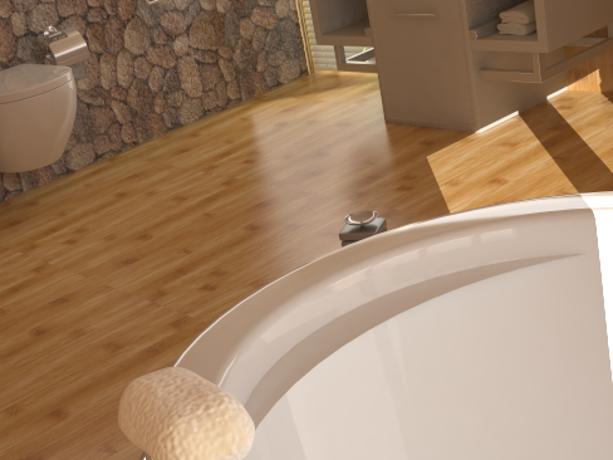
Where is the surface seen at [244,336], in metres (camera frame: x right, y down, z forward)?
(-0.08, 0.13, 1.35)

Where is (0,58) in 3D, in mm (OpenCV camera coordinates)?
(-1221, -688, 4412)

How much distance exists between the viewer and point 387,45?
14.3 ft

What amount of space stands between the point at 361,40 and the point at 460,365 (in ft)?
9.89

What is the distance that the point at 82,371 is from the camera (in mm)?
2920

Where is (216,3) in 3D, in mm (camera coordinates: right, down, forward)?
(-406, -1012, 5068)

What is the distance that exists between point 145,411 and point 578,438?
2.48 feet

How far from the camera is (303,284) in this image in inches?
57.6

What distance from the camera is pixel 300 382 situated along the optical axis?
1425mm

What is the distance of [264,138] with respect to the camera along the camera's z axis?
4638 mm

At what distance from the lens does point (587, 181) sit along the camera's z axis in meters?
3.53

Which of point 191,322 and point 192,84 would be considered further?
point 192,84

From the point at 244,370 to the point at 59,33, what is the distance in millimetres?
3440

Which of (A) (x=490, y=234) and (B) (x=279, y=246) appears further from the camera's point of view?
(B) (x=279, y=246)

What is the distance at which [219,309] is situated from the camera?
10.3 ft

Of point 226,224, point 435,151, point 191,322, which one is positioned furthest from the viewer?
point 435,151

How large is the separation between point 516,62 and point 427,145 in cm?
45

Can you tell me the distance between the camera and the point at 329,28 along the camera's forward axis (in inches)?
182

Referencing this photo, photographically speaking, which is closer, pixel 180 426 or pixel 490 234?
pixel 180 426

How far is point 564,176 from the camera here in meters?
3.60

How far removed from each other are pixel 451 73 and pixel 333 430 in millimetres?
2851

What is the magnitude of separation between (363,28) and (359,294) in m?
3.21

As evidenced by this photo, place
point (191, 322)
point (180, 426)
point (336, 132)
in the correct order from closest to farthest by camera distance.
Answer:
1. point (180, 426)
2. point (191, 322)
3. point (336, 132)
